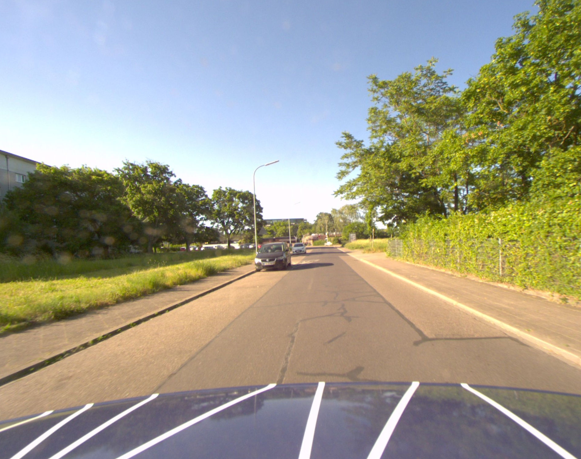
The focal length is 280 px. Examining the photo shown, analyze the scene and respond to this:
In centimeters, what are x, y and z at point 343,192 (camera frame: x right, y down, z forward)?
(452, -298, 2262)

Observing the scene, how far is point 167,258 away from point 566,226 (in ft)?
93.0

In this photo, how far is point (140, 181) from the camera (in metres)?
33.9

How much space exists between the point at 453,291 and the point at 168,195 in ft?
111

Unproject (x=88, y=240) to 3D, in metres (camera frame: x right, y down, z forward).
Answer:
(-27.25, 1.72, 41.84)

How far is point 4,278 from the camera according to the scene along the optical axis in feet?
46.7

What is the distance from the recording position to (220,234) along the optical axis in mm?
60657

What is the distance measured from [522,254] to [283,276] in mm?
9900

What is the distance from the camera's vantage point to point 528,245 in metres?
6.17

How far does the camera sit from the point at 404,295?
773 centimetres

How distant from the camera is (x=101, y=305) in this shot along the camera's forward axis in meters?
7.96

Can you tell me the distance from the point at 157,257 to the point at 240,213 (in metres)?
32.6

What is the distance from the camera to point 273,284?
11.4 meters

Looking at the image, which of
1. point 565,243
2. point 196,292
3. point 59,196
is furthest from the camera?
point 59,196

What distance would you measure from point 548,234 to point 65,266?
2086cm

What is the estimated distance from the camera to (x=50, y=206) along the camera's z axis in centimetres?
3992

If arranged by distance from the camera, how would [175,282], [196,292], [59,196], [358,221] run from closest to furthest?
1. [196,292]
2. [175,282]
3. [59,196]
4. [358,221]

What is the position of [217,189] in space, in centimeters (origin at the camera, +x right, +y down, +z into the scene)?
(-1463, -808, 6070)

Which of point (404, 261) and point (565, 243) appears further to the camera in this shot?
point (404, 261)

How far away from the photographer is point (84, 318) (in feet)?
23.7

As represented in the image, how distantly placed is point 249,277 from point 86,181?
3782 centimetres

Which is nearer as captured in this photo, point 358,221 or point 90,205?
point 90,205

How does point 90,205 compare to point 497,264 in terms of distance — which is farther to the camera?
point 90,205
